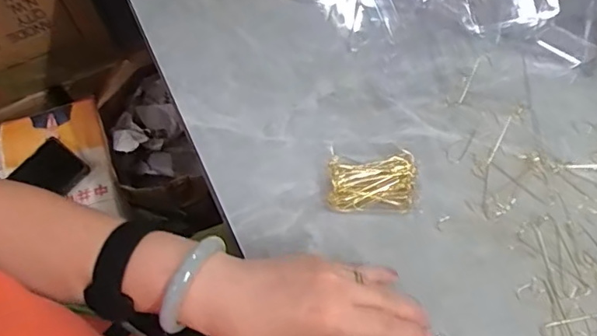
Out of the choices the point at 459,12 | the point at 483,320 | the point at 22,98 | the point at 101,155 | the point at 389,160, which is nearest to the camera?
the point at 483,320

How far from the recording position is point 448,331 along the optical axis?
0.380 metres

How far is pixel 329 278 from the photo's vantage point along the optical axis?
0.322 m

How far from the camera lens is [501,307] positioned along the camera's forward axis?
15.28 inches

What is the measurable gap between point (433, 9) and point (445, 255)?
22.8 centimetres

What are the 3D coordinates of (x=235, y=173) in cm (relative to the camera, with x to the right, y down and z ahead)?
(-5.2, 0.4, 43.2)

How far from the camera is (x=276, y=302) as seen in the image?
318mm

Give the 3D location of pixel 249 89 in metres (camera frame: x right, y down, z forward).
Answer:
(-0.044, -0.069, 0.463)

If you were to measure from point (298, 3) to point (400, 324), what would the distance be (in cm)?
31.6

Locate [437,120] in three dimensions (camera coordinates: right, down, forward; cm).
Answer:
(11.9, -4.0, 45.0)

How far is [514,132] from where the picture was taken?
44.6 centimetres

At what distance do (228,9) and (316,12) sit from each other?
8.6 cm

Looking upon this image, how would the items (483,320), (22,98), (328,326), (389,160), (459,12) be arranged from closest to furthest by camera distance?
1. (328,326)
2. (483,320)
3. (389,160)
4. (459,12)
5. (22,98)

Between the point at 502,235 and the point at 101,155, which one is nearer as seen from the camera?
the point at 502,235

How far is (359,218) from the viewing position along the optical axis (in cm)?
41.2

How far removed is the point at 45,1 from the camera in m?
0.717

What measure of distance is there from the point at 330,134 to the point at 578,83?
0.227m

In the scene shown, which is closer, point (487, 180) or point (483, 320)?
point (483, 320)

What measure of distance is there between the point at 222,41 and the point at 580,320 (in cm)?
37.5

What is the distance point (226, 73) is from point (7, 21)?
1.414ft

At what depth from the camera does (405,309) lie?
344mm

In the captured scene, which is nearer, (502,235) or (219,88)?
(502,235)

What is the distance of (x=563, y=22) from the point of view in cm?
48.0
